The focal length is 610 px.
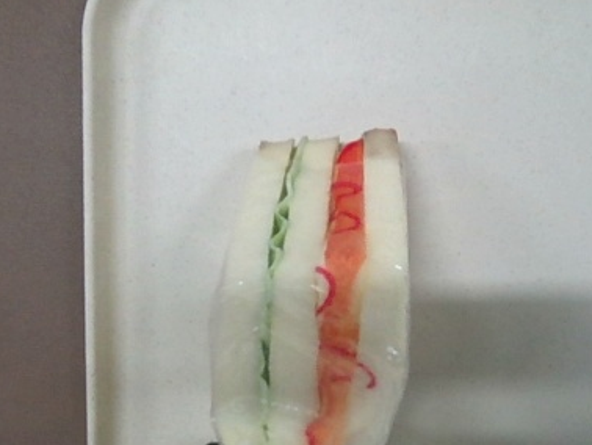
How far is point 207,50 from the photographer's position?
217 mm

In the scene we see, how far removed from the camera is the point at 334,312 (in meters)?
0.133

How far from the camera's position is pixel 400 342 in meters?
0.134

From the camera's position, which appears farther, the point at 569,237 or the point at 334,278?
the point at 569,237

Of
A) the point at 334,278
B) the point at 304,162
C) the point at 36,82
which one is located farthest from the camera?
the point at 36,82

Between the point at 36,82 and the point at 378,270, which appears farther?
the point at 36,82

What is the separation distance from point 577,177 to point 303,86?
9.9 cm

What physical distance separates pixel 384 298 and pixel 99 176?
0.125m

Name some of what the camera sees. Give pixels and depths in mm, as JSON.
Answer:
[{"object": "tray", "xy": [584, 115], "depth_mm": 204}, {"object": "sandwich", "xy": [315, 303], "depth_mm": 134}]

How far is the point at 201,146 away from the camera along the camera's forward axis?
21.8 centimetres

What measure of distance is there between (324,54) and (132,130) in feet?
0.236

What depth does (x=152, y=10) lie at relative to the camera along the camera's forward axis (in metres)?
0.218

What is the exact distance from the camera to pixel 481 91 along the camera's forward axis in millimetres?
207

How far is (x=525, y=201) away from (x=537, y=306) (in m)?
0.037

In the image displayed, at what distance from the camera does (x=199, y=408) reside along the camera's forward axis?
220 millimetres

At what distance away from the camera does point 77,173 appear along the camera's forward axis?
226 mm

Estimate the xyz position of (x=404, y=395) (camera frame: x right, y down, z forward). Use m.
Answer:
(0.039, 0.063, 0.213)

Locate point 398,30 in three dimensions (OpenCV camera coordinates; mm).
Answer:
(35, -64, 210)
